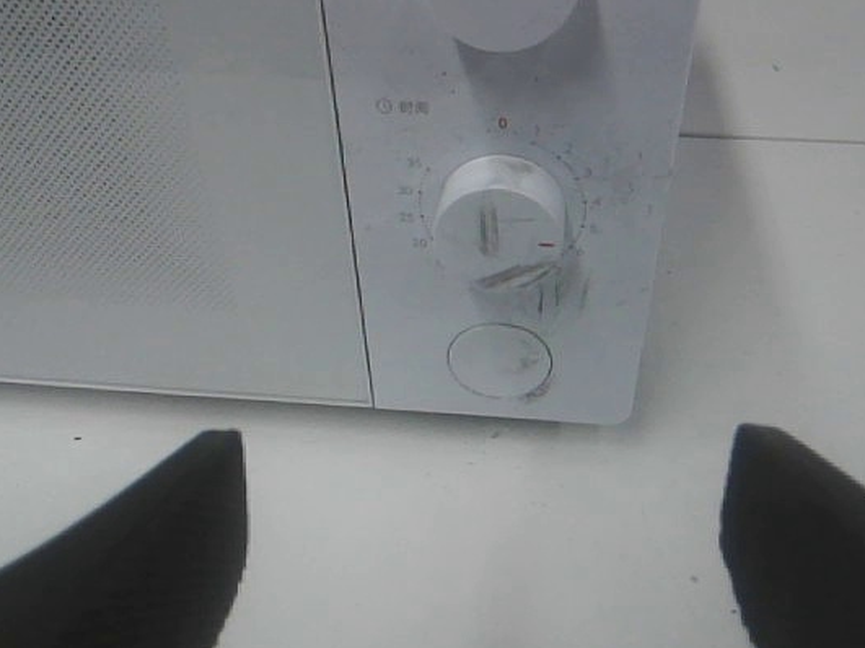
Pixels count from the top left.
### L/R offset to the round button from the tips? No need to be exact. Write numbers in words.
right: eight millimetres

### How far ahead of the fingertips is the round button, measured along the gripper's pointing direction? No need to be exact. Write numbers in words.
one hundred forty-six millimetres

